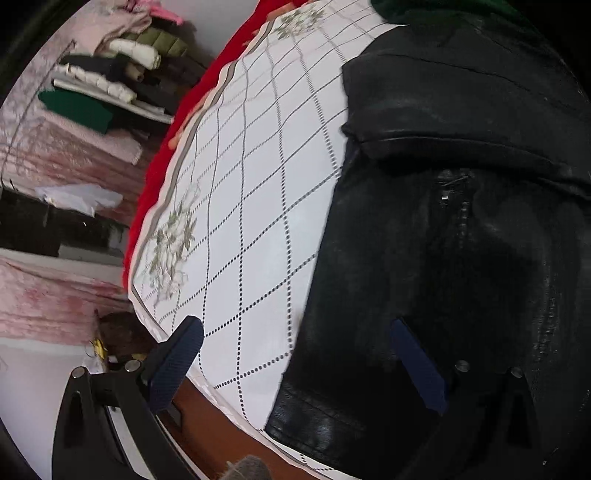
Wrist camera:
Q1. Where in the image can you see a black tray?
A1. I can't find the black tray in this picture.

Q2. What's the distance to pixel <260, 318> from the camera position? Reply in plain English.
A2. Estimated at 19.4 cm.

